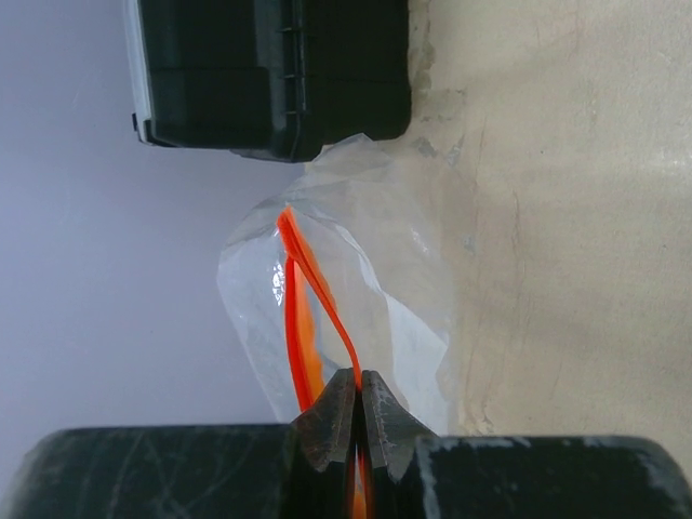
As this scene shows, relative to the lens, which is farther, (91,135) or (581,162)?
(91,135)

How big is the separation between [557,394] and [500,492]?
1.005ft

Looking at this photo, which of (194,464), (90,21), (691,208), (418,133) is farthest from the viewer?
(90,21)

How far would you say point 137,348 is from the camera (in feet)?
2.012

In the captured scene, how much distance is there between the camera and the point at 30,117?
542 millimetres

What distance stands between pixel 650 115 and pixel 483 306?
0.176 m

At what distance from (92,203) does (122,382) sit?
8.98 inches

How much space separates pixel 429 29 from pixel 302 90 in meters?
0.119

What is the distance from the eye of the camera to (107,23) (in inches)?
22.15

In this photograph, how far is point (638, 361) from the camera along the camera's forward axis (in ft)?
0.803

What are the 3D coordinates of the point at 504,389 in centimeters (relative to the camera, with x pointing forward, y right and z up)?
(34.6, 11.9, -9.8)

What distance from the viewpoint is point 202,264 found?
636 millimetres

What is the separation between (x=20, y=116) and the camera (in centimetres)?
53.8

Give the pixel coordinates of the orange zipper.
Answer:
(300, 324)

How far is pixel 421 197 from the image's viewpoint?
1.344 ft

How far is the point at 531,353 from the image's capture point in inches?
12.44

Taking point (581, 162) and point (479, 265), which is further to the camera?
point (479, 265)

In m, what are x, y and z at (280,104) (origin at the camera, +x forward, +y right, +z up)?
(0.343, -0.047, 0.112)
